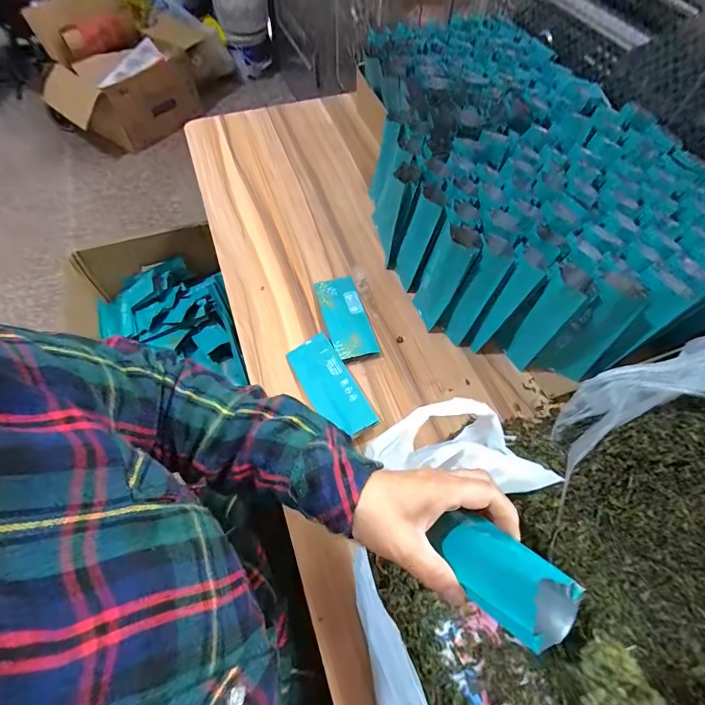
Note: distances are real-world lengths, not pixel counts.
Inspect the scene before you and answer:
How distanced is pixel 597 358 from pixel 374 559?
1.048 feet

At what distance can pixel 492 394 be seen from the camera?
0.456 meters

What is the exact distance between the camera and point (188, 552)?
0.205 m

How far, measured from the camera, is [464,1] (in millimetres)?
796

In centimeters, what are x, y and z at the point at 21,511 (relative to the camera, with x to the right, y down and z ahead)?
(-13.7, 6.6, 15.9)

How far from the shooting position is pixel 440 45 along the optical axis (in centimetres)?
62.3

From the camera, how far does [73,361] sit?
9.52 inches

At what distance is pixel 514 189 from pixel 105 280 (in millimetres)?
731

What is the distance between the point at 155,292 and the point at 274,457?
57.7 centimetres

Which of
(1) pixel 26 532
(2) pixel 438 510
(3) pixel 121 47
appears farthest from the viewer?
(3) pixel 121 47

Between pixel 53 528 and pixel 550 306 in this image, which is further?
pixel 550 306

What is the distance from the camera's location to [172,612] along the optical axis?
183mm

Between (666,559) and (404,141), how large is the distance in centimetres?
51.5

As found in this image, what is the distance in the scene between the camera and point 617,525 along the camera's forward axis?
0.334m

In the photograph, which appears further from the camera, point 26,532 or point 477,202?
point 477,202

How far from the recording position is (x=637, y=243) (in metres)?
0.411

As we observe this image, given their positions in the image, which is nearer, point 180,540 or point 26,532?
point 26,532

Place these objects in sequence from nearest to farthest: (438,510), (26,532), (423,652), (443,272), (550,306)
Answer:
1. (26,532)
2. (438,510)
3. (423,652)
4. (550,306)
5. (443,272)

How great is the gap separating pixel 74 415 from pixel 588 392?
41.8 cm

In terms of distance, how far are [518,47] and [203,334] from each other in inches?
28.57

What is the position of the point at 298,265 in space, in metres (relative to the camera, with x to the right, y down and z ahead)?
(-0.080, -0.129, 0.571)

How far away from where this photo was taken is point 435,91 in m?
0.546

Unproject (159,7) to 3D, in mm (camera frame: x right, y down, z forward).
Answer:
(-1021, -1825, 2032)
